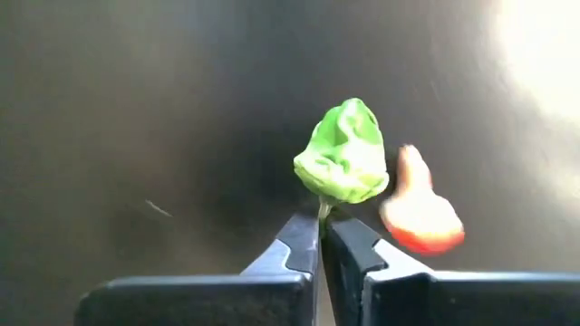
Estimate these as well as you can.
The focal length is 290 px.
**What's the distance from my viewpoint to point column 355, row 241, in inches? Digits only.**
2.9

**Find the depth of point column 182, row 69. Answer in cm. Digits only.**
11.2

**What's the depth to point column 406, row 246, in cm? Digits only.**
12.6

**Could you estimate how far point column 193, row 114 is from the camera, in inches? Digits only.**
4.5

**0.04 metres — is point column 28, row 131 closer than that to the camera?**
No.

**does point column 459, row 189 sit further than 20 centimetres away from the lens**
No.

